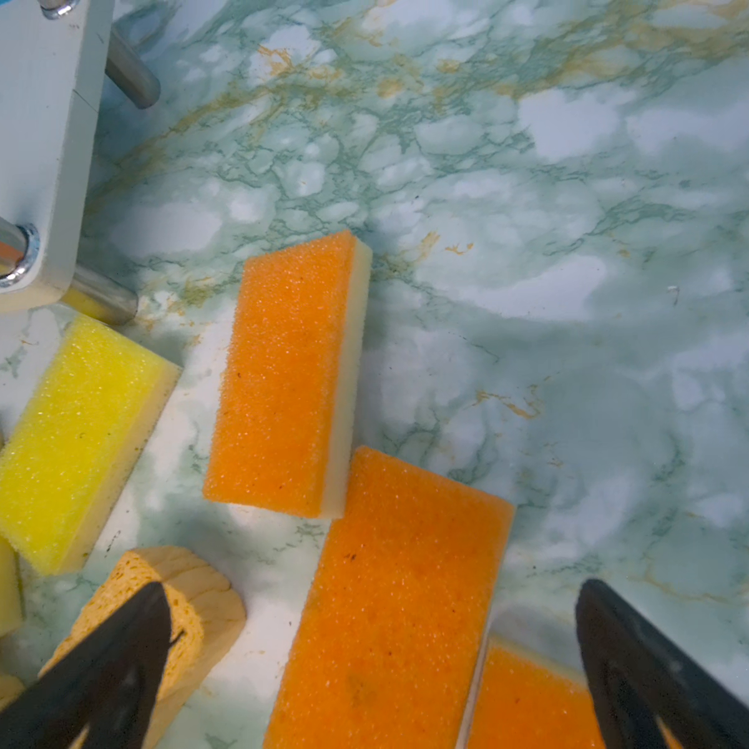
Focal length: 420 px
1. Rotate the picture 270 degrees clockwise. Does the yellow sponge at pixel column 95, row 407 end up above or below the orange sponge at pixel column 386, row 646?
below
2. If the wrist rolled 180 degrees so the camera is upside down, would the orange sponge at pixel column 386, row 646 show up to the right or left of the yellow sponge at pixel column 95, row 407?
left
